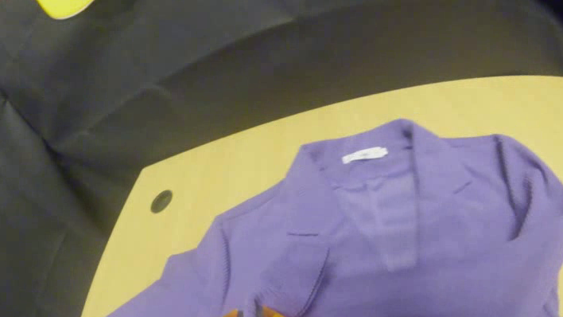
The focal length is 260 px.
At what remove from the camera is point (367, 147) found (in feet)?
1.080

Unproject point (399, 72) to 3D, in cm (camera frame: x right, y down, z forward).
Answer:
(21.7, -18.7, 40.7)

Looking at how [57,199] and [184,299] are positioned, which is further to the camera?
[57,199]

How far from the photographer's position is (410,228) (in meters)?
0.219

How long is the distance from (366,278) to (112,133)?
1.986 ft

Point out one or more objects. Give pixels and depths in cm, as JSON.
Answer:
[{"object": "purple garment", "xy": [415, 268], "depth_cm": 18.1}, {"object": "wooden table", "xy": [248, 157], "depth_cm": 44.6}]

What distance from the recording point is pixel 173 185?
1.557ft

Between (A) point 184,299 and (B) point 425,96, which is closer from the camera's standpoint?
(A) point 184,299

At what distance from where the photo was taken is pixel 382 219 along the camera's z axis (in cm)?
24.2

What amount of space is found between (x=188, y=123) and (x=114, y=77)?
0.207 meters

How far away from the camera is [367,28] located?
351 millimetres

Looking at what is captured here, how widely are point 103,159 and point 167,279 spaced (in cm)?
47.4

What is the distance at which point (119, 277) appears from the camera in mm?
324

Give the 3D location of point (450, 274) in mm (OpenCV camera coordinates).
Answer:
(150, 100, 161)

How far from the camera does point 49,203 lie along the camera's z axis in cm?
48.6

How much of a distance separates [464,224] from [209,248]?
294 millimetres

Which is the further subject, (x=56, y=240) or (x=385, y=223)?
(x=56, y=240)

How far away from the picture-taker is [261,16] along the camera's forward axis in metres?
0.358
